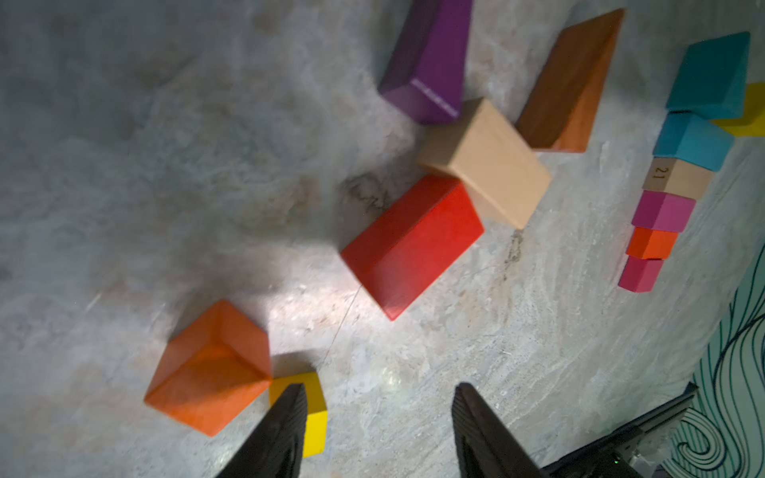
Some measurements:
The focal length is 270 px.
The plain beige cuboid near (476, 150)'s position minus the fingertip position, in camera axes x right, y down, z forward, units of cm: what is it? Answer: (4.1, -8.7, 1.6)
